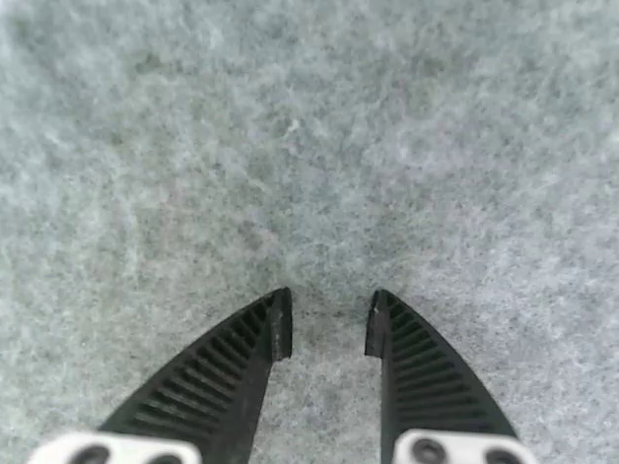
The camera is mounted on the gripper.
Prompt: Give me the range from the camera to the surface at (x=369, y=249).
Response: It's roughly 111 millimetres from the lens.

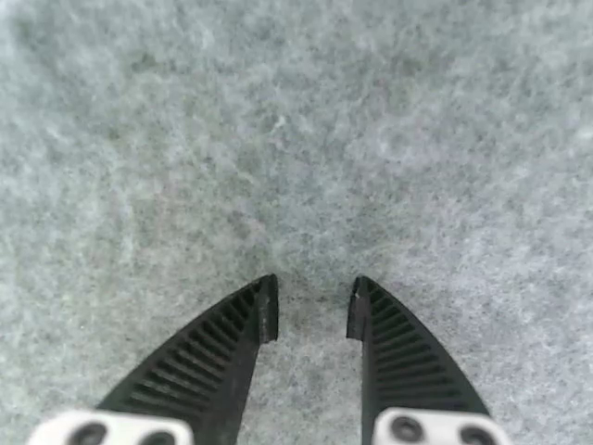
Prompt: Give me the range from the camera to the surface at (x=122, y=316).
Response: It's roughly 115 millimetres from the lens.

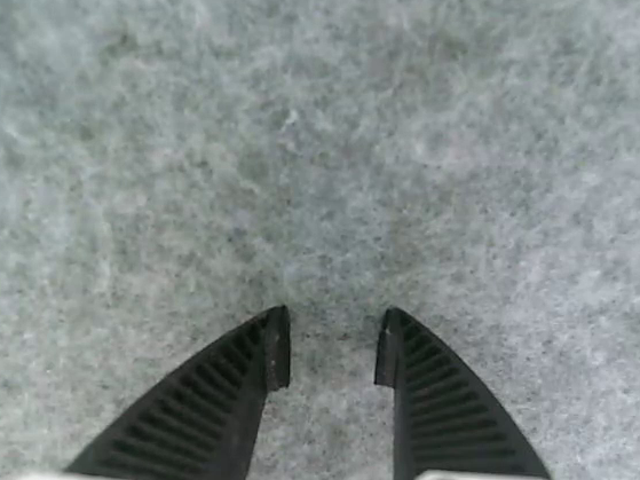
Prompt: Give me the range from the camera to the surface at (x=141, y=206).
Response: It's roughly 105 millimetres from the lens.

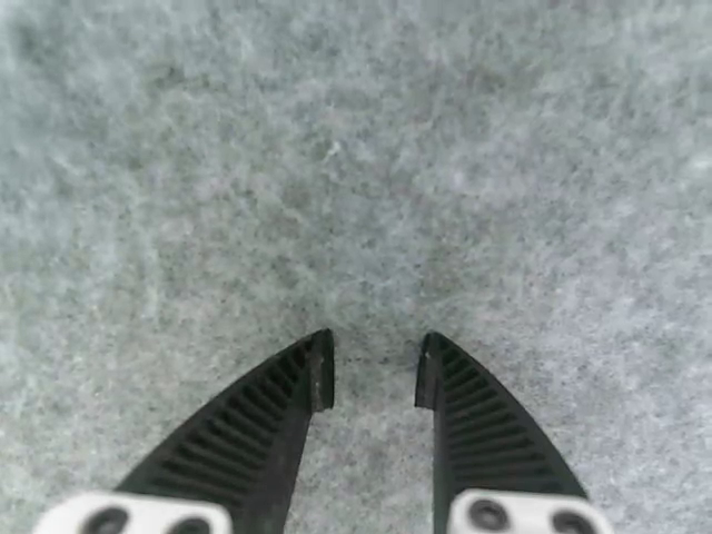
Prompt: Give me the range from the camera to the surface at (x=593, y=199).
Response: It's roughly 106 millimetres from the lens.

